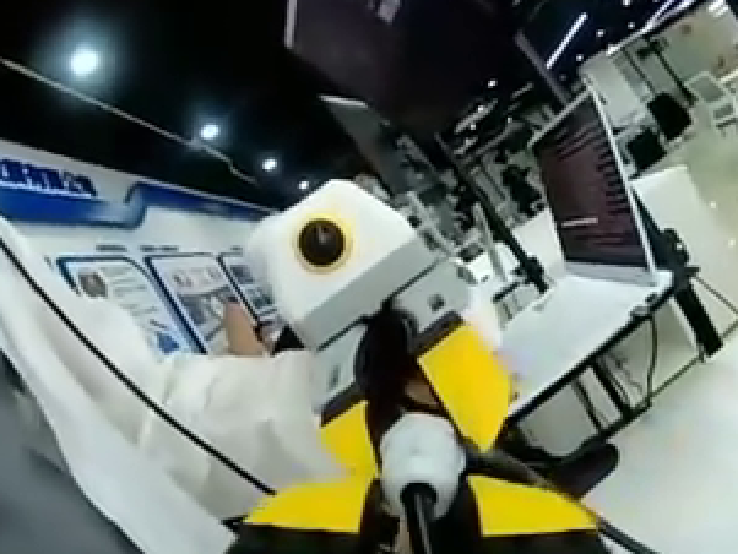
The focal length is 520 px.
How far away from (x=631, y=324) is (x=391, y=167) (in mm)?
1080

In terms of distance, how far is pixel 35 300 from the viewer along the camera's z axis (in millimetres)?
327

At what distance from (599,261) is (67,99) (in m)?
2.902

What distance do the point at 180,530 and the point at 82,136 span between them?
311.4 centimetres

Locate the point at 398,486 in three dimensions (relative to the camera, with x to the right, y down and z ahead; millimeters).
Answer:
(6, 50, 117)

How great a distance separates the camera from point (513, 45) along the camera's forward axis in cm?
60.2

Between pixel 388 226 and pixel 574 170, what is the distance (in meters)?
0.539

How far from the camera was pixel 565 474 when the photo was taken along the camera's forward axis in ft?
1.838

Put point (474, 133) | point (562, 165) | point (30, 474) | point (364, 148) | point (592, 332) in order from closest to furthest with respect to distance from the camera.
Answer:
point (30, 474) < point (592, 332) < point (562, 165) < point (364, 148) < point (474, 133)

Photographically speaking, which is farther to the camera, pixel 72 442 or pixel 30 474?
pixel 72 442

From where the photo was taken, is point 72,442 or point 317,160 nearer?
point 72,442

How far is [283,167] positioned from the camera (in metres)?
5.052

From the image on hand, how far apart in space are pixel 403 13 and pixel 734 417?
0.681m

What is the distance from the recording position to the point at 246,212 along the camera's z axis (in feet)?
15.373

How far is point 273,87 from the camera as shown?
379.5cm

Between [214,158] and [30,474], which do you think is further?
[214,158]

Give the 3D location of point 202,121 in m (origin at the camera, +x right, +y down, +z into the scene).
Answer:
(-1.294, -1.163, 3.673)

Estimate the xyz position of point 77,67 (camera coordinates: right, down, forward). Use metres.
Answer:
(-1.658, -1.120, 2.368)

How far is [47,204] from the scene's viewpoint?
2.170 m

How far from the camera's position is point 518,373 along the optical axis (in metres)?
0.635

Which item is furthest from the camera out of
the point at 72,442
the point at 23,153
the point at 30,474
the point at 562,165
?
the point at 23,153

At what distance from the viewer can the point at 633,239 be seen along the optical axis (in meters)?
0.562

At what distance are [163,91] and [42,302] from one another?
3.200 metres
